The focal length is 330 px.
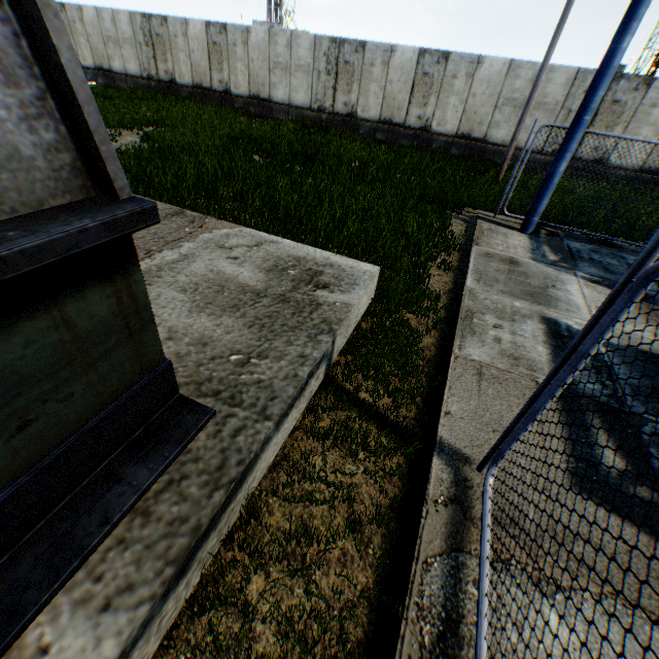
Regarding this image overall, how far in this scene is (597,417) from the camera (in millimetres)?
3584

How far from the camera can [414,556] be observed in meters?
2.34

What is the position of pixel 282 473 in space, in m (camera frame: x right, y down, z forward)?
(-0.41, 1.26, 2.89)

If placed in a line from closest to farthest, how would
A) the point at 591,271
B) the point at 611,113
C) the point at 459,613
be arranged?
the point at 459,613 < the point at 591,271 < the point at 611,113

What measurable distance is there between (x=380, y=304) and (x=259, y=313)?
2174 mm

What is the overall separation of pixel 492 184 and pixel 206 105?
1490 cm

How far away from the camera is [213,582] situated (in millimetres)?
2209

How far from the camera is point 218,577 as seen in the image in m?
2.27

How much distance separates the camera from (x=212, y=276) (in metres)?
3.97

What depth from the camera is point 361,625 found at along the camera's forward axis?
2.16 m

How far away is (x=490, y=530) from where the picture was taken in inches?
90.5

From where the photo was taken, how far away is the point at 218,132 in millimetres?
12586

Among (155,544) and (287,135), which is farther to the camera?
(287,135)

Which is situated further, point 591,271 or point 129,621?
point 591,271

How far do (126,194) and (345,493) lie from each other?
2509 mm

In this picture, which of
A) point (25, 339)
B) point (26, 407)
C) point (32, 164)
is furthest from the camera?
point (26, 407)

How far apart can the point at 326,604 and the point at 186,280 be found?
334 centimetres

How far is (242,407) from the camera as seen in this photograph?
256 centimetres

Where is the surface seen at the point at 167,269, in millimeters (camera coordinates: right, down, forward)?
(-1957, -727, 3977)

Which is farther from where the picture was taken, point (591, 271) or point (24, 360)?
point (591, 271)

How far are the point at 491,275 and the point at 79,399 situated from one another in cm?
618

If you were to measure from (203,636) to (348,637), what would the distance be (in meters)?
0.90

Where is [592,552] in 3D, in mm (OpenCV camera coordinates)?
(1998, 1693, 2502)
